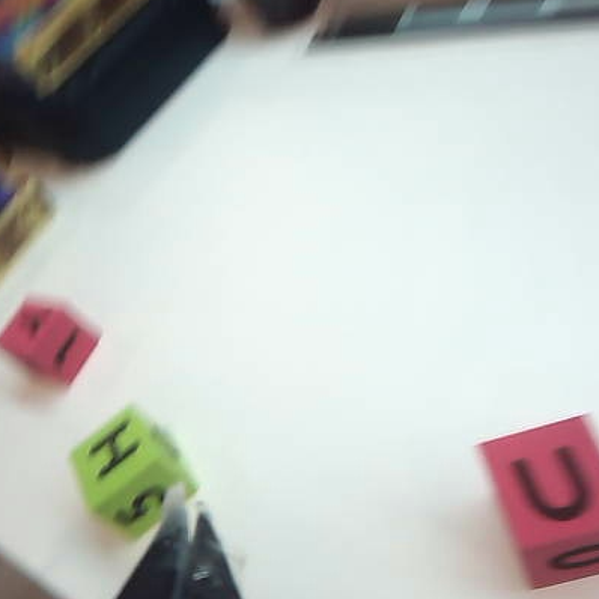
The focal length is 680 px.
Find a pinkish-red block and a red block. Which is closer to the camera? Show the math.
Pinkish-red block: pixel (568, 513), depth ≈ 28.2 cm
Red block: pixel (42, 336), depth ≈ 52.9 cm
Compare the depths: 28.2 < 52.9
Closer: pinkish-red block
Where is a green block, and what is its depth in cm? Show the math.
Position in the image: (127, 467)
Edge pixels: (90, 507), (170, 441)
Apparent size = √((170 − 90)² + (507 − 441)²) = 104 px
True size ≈ 6.5 cm
Depth = focal length × true size / apparent size = 680 × 6.5 / 104 = 42.5 cm
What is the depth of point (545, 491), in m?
0.291
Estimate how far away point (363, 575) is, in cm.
35.4
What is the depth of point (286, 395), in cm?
45.0
